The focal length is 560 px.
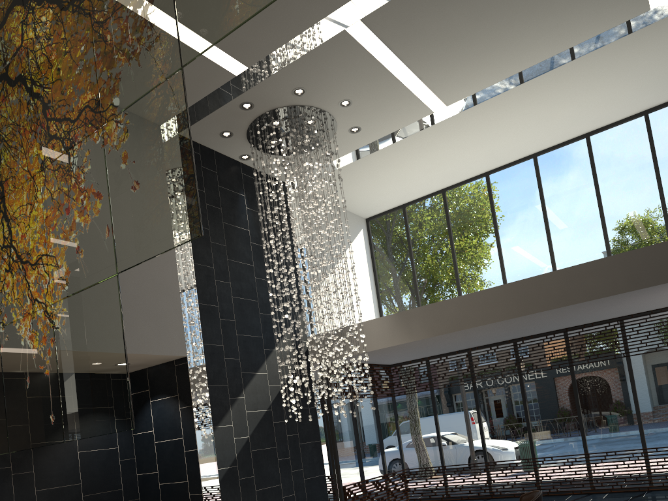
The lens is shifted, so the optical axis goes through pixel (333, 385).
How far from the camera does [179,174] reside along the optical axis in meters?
1.84

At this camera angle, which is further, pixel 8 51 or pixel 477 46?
pixel 477 46

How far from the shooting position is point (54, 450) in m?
6.96

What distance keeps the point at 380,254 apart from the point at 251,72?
17.8 ft

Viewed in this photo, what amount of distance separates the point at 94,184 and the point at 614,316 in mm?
8629

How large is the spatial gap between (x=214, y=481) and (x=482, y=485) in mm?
5360

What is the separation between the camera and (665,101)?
869cm

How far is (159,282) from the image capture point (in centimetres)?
708

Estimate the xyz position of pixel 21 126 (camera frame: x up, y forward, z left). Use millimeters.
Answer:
(1112, 2418, 1345)

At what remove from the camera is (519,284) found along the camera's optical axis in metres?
7.73

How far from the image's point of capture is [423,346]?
30.9 feet

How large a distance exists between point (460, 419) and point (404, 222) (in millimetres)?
4095

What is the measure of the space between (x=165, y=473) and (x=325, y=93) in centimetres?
541

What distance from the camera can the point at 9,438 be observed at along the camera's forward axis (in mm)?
2492

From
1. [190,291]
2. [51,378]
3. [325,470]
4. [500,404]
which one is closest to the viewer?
[51,378]

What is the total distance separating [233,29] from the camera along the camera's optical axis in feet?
5.57

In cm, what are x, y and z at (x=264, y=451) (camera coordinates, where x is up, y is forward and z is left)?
(-95, 815, 101)

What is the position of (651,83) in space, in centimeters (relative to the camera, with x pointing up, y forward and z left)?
(436, 813, -459)

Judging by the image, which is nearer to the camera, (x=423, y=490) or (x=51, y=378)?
(x=51, y=378)

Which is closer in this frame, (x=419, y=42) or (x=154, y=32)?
(x=154, y=32)

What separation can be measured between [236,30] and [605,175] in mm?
6376

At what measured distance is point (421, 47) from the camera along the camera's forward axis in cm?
668

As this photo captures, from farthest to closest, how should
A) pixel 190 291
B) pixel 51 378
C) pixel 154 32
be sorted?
pixel 190 291, pixel 51 378, pixel 154 32
